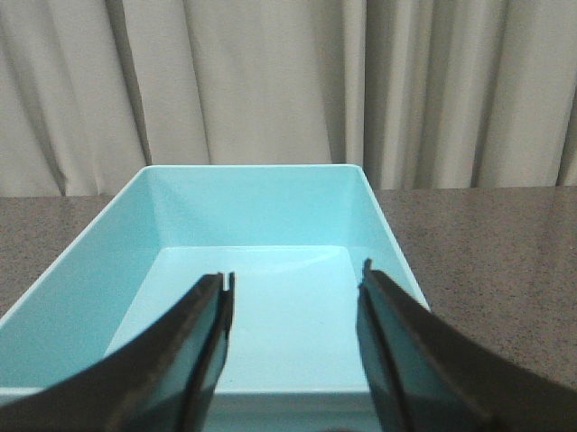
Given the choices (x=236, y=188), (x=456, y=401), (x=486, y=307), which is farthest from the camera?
(x=236, y=188)

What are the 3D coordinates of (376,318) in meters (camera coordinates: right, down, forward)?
(0.020, 0.024, 0.104)

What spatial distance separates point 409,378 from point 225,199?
0.428 meters

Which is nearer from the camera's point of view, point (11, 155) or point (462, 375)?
point (462, 375)

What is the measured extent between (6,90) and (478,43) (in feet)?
2.127

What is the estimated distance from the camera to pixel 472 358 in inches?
2.90

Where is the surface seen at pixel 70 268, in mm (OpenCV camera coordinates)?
(-156, 37, 323)

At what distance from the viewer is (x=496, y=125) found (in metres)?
0.683

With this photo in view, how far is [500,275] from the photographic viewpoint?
467 millimetres

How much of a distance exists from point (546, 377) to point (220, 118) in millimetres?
499

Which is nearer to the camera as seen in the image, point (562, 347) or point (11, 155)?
point (562, 347)

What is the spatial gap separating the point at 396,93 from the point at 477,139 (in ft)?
0.497

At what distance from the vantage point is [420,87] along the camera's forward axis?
0.656 m

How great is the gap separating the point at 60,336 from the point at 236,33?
1.458ft

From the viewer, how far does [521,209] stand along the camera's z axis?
61.0 cm

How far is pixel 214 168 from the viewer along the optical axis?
48.3 centimetres

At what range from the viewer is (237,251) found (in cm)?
51.6

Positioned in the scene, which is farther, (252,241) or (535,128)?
(535,128)

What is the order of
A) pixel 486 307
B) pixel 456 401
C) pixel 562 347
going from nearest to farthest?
pixel 456 401, pixel 562 347, pixel 486 307

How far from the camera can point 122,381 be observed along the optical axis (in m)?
0.068

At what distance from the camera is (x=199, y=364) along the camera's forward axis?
0.298 feet

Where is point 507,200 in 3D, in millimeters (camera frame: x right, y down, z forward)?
(312, -22, 635)

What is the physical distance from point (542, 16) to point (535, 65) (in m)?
0.065
